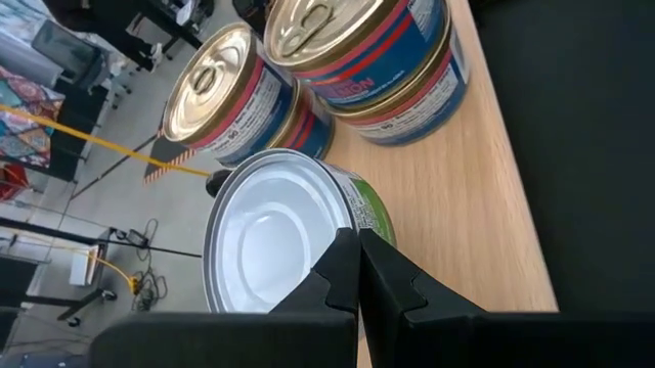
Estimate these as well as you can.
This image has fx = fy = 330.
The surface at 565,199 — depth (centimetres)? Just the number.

17.2

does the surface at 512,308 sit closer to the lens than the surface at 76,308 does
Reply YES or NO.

YES

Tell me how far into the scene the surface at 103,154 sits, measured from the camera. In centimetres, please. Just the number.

395.4

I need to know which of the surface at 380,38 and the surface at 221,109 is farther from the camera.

surface at 221,109

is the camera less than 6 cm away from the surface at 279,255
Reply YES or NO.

NO

